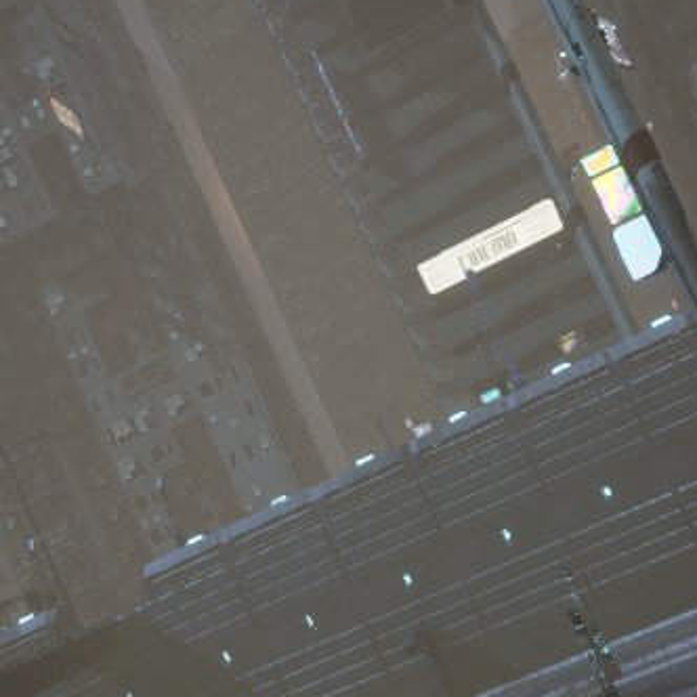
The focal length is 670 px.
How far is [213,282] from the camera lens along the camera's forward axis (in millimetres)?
58760

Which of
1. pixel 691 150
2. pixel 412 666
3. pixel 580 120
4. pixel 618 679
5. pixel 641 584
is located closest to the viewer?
pixel 618 679

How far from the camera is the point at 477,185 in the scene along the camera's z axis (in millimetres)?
48889

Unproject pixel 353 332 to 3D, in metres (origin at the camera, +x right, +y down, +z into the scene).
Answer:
(0.93, -1.37, 77.22)

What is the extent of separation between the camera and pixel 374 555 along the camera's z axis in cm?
3602

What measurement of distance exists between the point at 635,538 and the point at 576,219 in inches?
702

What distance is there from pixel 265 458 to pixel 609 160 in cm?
3721

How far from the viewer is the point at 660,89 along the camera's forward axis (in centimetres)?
4712

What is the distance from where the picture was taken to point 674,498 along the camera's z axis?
1251 inches

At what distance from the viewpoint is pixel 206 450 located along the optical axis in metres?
59.6

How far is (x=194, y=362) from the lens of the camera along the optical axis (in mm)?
56175

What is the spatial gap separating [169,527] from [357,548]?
24516 millimetres

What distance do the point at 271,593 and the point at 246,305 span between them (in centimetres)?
3201

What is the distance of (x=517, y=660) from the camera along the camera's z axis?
109ft

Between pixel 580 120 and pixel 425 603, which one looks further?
pixel 580 120

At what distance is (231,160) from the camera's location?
280ft

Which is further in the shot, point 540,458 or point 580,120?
point 580,120

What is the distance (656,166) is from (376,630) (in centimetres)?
2670

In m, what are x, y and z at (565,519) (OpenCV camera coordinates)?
(11.45, 9.02, 33.35)

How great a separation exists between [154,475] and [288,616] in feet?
75.3

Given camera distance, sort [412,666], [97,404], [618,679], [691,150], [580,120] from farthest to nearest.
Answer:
[580,120] → [97,404] → [691,150] → [412,666] → [618,679]

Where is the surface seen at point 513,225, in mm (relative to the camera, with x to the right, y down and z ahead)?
(11488, -8210, 46685)

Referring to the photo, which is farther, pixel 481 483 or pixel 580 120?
pixel 580 120
